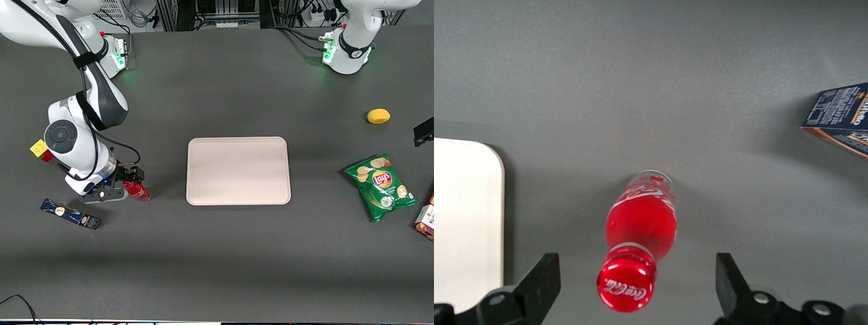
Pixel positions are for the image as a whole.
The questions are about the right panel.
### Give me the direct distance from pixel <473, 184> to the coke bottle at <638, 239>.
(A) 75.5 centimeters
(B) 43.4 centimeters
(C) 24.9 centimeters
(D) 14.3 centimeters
C

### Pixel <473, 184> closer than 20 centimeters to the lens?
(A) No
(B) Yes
A

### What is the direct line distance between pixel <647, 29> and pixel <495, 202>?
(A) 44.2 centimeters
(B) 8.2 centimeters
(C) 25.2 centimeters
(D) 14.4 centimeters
C

